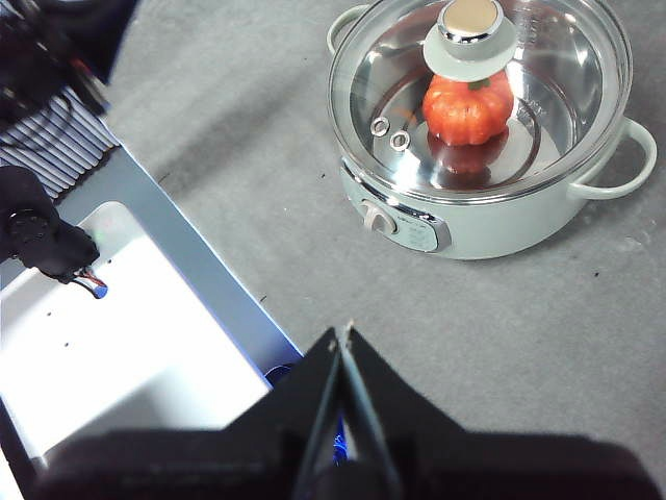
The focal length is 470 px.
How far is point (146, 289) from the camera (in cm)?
54.5
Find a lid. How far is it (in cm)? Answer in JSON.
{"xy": [541, 94], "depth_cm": 45.4}
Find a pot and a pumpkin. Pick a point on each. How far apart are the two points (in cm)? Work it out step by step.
Pot: pixel (489, 223), depth ≈ 37.2 cm
Pumpkin: pixel (468, 109), depth ≈ 41.7 cm
Gap in the image plane ≈ 10.3 cm
Depth gap = 41.7 - 37.2 = 4.5 cm
Distance = √(gap in the image plane² + depth gap²) = √(10.3² + 4.5²) = 11.2 cm
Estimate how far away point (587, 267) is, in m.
0.44
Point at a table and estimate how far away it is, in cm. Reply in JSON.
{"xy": [251, 156], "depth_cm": 58.1}
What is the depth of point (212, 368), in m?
0.49
